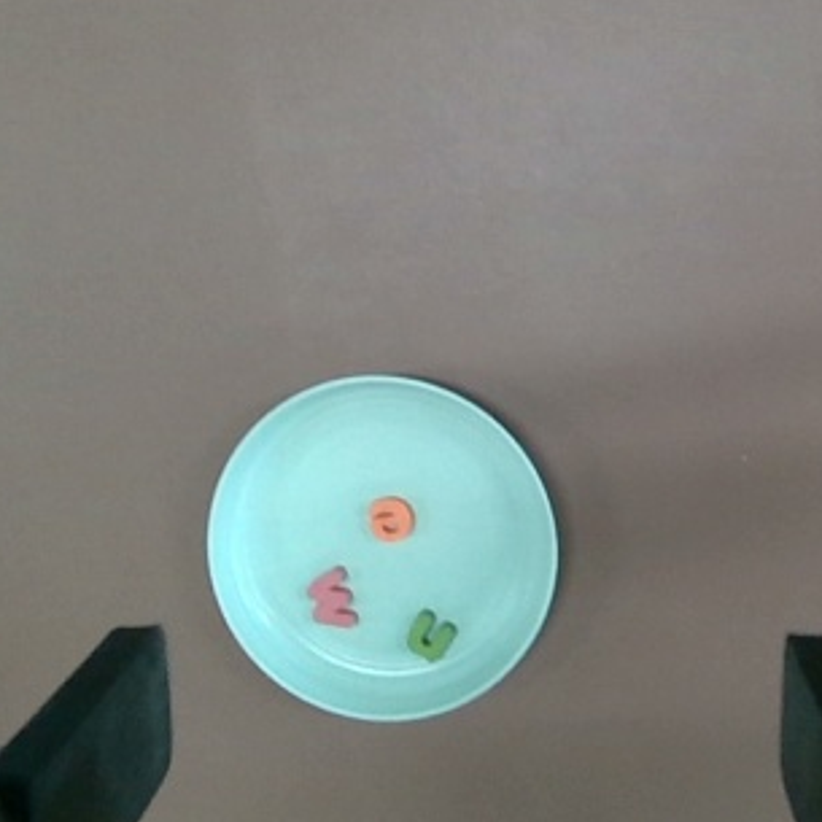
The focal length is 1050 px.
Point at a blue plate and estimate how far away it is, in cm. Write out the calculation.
Location: (381, 543)
Endpoints: (208, 549), (556, 549)
Apparent size = 556 - 208 = 348 px
Real size ~ 19.9 cm
Depth = focal length * real size / apparent size = 1050 * 19.9 / 348 = 60.0 cm
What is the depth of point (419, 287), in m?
0.60
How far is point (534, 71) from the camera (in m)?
0.59
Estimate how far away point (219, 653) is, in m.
0.62
